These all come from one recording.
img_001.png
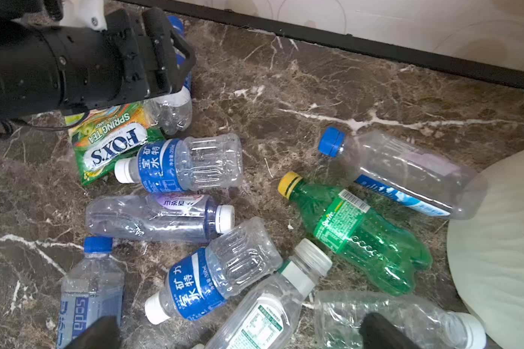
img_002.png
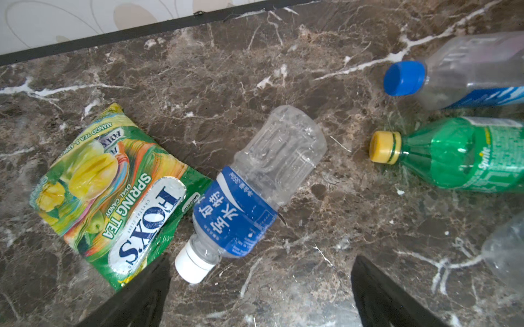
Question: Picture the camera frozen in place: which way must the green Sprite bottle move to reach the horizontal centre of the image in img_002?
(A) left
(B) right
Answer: A

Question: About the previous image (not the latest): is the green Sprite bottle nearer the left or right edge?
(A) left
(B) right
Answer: B

